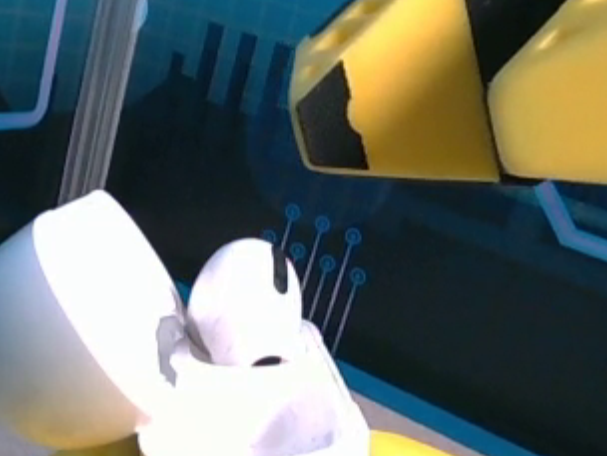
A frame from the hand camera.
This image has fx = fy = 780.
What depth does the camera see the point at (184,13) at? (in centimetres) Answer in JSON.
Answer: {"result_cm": 87}
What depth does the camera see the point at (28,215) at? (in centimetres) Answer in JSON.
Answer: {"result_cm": 91}
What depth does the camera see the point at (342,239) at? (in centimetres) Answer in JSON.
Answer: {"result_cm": 84}
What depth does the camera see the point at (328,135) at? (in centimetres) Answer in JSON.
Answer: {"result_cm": 16}
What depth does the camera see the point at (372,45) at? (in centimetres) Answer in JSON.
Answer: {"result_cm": 16}
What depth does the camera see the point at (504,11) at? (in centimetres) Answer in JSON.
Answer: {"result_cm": 19}
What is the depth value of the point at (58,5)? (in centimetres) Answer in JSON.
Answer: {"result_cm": 82}
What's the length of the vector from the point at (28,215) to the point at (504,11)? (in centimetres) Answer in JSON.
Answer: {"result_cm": 81}
